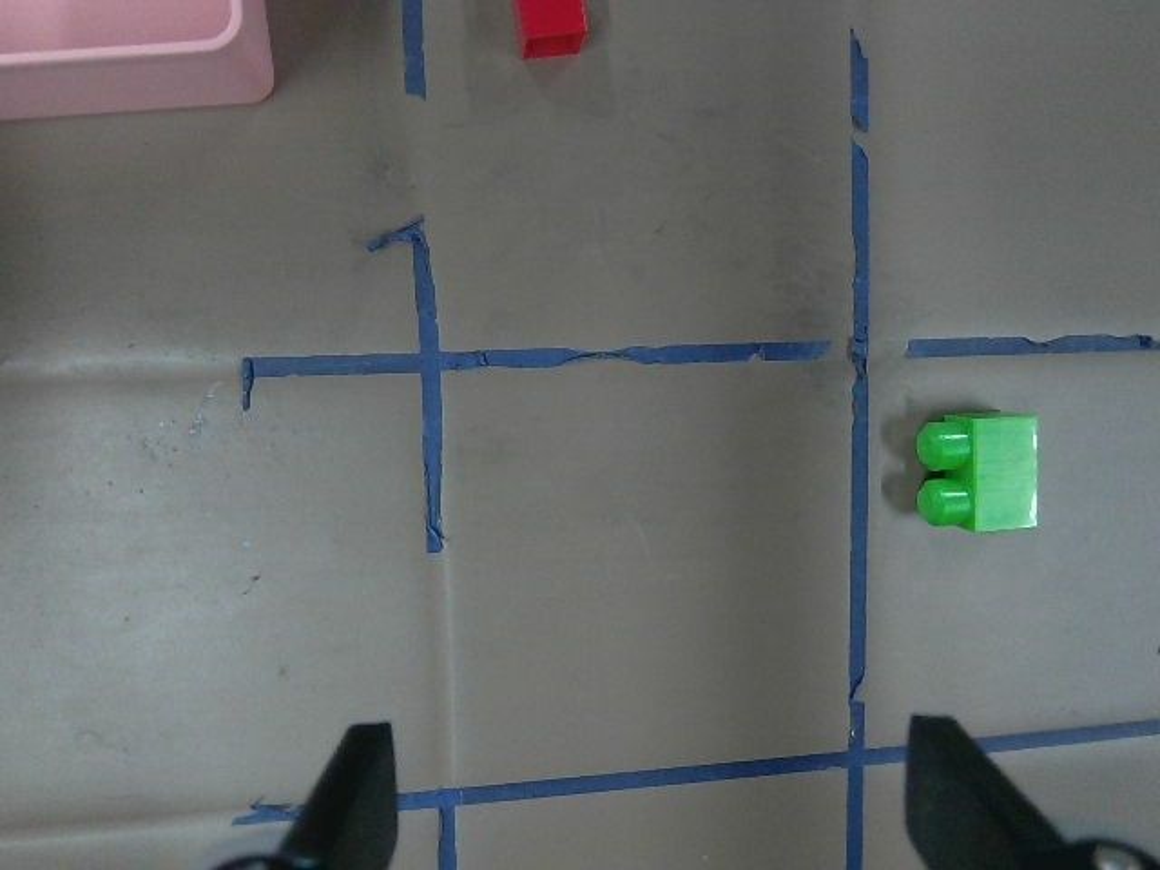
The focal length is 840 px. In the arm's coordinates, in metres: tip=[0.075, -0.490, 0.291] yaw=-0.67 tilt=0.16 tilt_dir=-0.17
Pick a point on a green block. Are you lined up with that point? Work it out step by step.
Green block: at (979, 472)
Spot straight below the gripper: (533, 523)
Gap right in the picture ≈ 0.239 m
Gap up in the picture ≈ 0.022 m
Picture right, in the arm's axes = (cos(yaw), sin(yaw)) = (cos(-0.67), sin(-0.67)) = (0.784, -0.621)
Picture up, in the arm's axes = (-sin(yaw), cos(yaw)) = (0.621, 0.784)
Move = gap right × picture right + gap up × picture up = 0.239 × (0.784, -0.621) + 0.022 × (0.621, 0.784) = (0.201, -0.131) m
New position = tip + move = (0.075, -0.490) + (0.201, -0.131) = (0.276, -0.621) m
Distance to move = √(0.201² + (-0.131)²) = 0.240 m
Lined up (within 0.02 m)? 0.240 ≥ 0.02, so no
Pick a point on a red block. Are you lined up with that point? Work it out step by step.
Red block: at (553, 28)
Spot straight below the gripper: (533, 523)
Gap right in the picture ≈ 0.013 m
Gap up in the picture ≈ 0.243 m
Picture right, in the arm's axes = (cos(yaw), sin(yaw)) = (cos(-0.67), sin(-0.67)) = (0.784, -0.621)
Picture up, in the arm's axes = (-sin(yaw), cos(yaw)) = (0.621, 0.784)
Move = gap right × picture right + gap up × picture up = 0.013 × (0.784, -0.621) + 0.243 × (0.621, 0.784) = (0.161, 0.182) m
New position = tip + move = (0.075, -0.490) + (0.161, 0.182) = (0.236, -0.308) m
Distance to move = √(0.161² + 0.182²) = 0.243 m
Lined up (within 0.02 m)? 0.243 ≥ 0.02, so no
